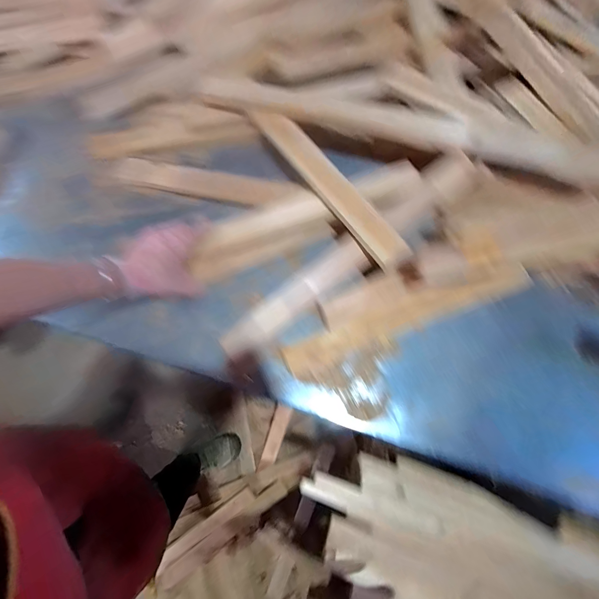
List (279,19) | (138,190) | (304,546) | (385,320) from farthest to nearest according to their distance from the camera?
(304,546)
(279,19)
(138,190)
(385,320)

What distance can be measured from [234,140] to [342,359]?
0.500m

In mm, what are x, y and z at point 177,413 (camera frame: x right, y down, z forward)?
(-507, 474, 1252)

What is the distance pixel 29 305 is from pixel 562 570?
88.4 centimetres

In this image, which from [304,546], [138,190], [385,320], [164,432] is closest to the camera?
[385,320]

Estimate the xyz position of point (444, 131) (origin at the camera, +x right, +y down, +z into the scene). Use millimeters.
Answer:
(256, -296, 531)

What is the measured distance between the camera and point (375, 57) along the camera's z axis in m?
0.617

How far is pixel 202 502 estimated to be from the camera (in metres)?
1.086

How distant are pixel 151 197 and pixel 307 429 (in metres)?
0.934

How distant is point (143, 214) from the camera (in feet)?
1.992

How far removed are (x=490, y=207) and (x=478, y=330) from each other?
0.210m

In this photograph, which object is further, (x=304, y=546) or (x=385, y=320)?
(x=304, y=546)

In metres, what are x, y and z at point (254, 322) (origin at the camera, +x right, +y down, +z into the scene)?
(-0.073, 0.037, 0.493)

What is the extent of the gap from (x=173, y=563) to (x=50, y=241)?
1.107 m

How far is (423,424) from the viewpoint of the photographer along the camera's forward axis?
1.638ft

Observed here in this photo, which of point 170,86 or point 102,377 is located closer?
point 170,86

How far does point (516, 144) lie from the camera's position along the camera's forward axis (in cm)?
49.8

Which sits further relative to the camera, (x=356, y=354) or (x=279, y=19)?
(x=279, y=19)

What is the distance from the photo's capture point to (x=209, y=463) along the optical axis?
1127 mm

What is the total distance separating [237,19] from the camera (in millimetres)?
683

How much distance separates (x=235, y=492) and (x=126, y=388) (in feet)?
1.911

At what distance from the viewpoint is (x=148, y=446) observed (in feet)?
3.923

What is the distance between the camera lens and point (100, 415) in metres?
1.146
